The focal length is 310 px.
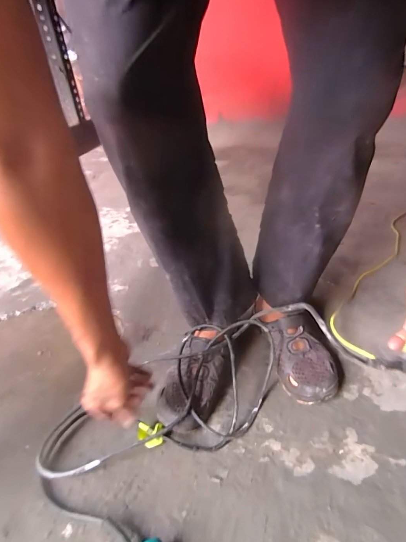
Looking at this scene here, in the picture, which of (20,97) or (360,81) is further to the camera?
(360,81)

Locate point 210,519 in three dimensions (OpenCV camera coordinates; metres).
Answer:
(0.012, 0.342, 0.416)

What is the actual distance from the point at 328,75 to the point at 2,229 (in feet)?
1.176

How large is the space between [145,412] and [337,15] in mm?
608

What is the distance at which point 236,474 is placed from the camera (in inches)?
18.14

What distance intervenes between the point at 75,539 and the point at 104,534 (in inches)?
1.52

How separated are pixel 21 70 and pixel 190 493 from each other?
20.46 inches

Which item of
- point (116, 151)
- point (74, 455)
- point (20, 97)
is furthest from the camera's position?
point (74, 455)

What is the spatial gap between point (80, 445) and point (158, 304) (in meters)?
0.372

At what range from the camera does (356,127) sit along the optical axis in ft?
1.086

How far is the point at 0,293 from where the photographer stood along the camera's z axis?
931 mm

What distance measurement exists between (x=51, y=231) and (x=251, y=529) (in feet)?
1.458

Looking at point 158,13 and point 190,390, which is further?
point 190,390

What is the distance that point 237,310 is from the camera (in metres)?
0.575

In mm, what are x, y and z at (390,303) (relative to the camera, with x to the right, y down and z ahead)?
(448, 77, 704)

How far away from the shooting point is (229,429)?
0.527 meters

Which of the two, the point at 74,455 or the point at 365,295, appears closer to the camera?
the point at 74,455

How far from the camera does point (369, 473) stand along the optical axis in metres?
0.437

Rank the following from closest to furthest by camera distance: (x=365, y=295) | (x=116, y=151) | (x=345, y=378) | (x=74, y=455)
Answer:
1. (x=116, y=151)
2. (x=74, y=455)
3. (x=345, y=378)
4. (x=365, y=295)

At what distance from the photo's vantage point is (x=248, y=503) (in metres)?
0.427

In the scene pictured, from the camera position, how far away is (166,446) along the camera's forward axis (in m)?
0.506

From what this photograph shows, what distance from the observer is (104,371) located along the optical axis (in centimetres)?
39.7

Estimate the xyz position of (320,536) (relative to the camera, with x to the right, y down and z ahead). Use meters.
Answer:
(0.153, 0.343, 0.380)
